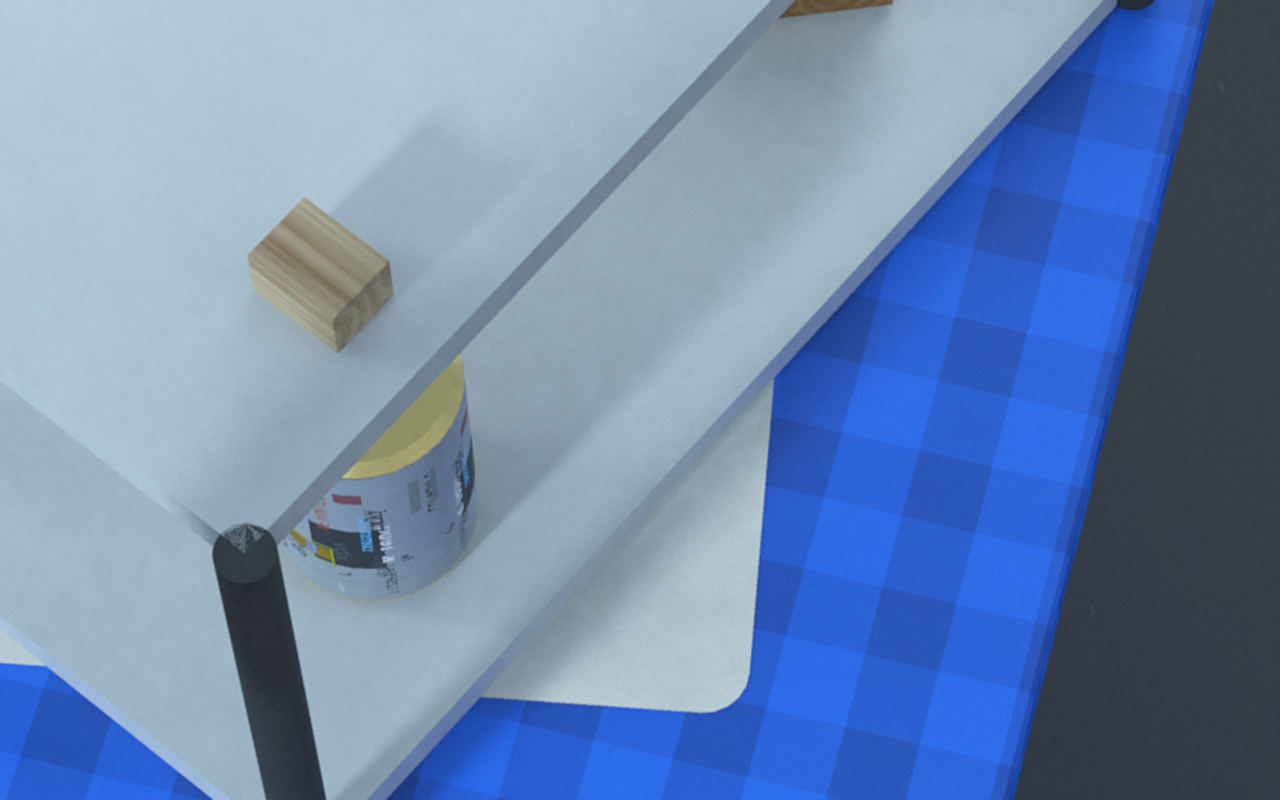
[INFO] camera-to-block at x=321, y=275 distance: 166 cm.
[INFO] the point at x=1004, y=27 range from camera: 202 cm.
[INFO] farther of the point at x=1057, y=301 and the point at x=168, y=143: The point at x=1057, y=301.
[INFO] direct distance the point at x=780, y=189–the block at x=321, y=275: 37 cm.
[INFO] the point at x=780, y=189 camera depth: 200 cm.
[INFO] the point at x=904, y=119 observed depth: 201 cm.
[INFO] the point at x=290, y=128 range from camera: 171 cm.
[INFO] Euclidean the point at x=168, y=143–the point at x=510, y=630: 28 cm.
